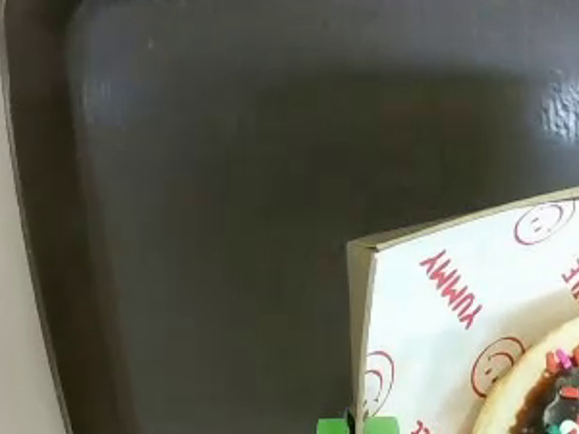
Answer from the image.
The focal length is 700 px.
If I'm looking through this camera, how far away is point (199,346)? 30.2 cm.
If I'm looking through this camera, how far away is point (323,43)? 26.4 cm.
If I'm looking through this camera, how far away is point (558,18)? 25.5 cm.
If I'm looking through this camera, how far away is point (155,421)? 31.4 cm.
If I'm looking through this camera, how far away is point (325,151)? 27.5 cm.
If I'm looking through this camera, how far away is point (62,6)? 26.0 cm.
